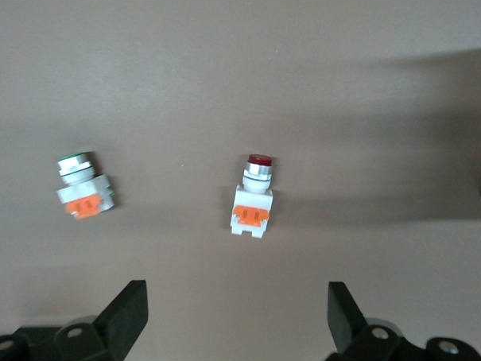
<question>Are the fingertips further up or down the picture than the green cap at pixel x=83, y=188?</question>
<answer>down</answer>
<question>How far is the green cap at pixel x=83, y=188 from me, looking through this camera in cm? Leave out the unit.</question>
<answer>30.1</answer>
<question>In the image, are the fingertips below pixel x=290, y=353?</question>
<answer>no</answer>
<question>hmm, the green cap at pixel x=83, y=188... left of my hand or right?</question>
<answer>left</answer>
